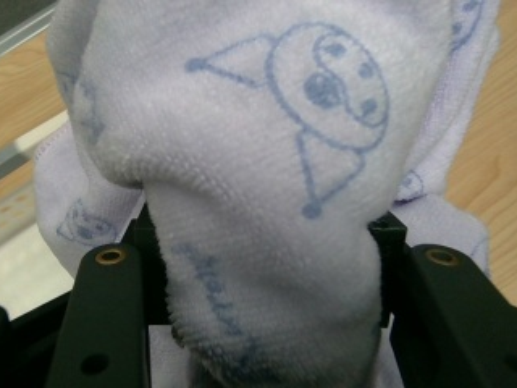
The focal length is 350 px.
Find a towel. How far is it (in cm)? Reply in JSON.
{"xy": [269, 115], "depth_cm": 5.9}
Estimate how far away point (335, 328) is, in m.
0.068
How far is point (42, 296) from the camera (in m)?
0.289
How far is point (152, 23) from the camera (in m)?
0.061
